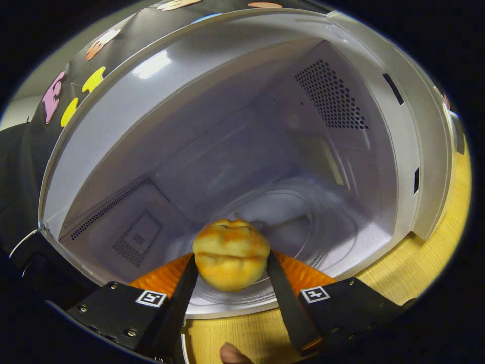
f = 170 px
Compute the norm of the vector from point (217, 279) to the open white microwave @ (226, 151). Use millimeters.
242 mm.
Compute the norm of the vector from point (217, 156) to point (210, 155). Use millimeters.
13 mm.
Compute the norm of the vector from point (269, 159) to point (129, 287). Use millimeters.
295 mm.
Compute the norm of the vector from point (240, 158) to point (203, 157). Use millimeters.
66 mm.
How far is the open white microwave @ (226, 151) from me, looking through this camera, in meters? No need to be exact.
0.29 m.
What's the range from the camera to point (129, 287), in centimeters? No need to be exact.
6 cm.
